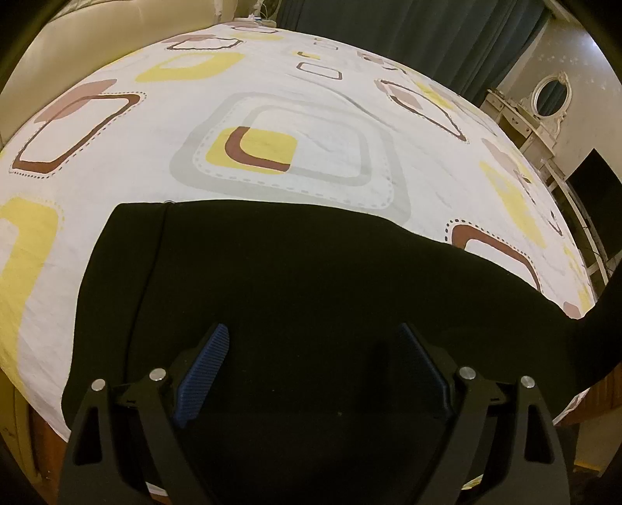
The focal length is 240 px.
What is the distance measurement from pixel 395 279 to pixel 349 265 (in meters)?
0.029

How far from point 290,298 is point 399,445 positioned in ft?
0.307

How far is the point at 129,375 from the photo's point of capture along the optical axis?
0.081m

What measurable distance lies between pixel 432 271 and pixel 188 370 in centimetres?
14.2

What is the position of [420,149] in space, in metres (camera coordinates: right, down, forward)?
(0.167, -0.175, 0.312)

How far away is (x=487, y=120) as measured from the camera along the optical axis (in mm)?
910

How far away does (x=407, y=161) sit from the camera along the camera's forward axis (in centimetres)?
27.6

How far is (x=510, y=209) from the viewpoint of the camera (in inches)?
13.31

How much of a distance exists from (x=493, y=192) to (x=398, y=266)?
0.373 m

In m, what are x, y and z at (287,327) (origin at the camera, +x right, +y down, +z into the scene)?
(-0.012, 0.032, 0.112)

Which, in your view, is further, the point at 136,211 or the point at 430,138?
the point at 430,138

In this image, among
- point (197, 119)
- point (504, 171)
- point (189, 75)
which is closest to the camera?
point (197, 119)

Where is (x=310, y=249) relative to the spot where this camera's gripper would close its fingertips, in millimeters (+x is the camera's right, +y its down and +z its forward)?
(-1, -42, 3)

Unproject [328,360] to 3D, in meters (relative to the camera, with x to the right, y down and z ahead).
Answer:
(0.008, 0.047, 0.108)

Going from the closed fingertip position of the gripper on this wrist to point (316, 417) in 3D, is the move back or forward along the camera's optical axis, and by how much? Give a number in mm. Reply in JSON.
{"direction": "back", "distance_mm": 39}

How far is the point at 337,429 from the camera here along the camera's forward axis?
0.088 meters

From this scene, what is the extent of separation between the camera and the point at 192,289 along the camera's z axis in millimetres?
112

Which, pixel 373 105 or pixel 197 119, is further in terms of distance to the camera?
pixel 373 105

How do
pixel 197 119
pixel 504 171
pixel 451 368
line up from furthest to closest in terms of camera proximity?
pixel 504 171 → pixel 197 119 → pixel 451 368

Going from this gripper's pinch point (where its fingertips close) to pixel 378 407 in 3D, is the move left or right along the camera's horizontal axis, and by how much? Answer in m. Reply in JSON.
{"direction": "right", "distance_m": 0.033}

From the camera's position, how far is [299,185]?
19.9cm

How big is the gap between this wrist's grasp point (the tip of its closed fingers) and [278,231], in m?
0.056

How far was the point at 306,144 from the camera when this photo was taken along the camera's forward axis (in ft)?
0.771

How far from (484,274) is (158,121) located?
1.211 feet

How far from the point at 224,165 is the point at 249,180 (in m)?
0.032

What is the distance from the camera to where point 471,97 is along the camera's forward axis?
1935 millimetres

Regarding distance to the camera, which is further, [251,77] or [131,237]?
[251,77]
